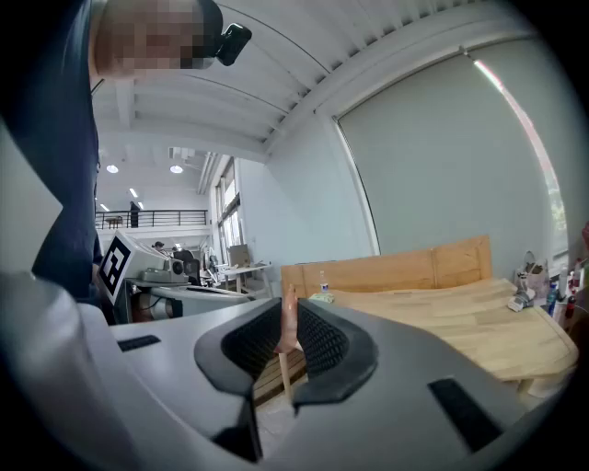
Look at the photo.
Question: What's the depth to pixel [370, 181] (feet)?
Answer: 4.0

Question: Say whether pixel [233, 202] is located less than 30ft from the camera that shot this. Write 1 for yes and 0 for no.
Answer: 1

Question: How far does pixel [351, 289] lie from the point of view of this shot (feet)?
Answer: 3.7

